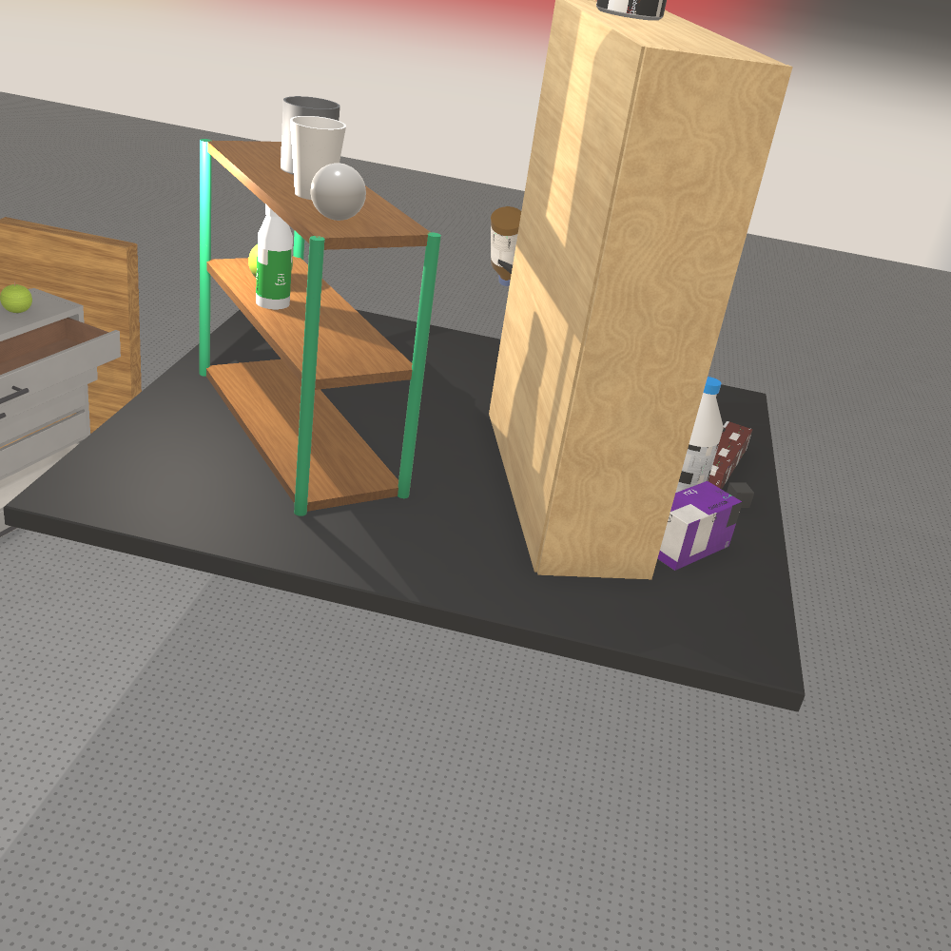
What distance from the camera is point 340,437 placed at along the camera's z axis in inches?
60.26

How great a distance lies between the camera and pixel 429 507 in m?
1.423

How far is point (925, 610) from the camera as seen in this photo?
2710mm

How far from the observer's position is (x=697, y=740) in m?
2.160

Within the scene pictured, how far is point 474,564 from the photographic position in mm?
1319

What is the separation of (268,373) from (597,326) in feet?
2.362

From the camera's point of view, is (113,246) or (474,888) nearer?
(474,888)

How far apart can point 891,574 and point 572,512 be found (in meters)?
1.890

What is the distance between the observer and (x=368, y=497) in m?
1.413

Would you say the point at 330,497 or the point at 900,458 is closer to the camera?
the point at 330,497

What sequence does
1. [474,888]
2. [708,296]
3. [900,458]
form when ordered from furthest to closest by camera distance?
[900,458] > [474,888] > [708,296]

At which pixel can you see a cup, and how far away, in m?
(314,148), 1.270 m

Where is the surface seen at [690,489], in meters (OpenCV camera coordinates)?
(0.298, 0.019, 1.415)

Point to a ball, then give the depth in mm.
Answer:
(338, 191), 1205 mm

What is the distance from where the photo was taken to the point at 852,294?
5061mm

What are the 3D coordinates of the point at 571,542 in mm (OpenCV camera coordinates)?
(121, 85, 1298)

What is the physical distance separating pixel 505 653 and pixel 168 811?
81.5 cm

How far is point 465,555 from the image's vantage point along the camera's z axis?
52.48 inches

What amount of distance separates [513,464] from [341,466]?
9.74 inches
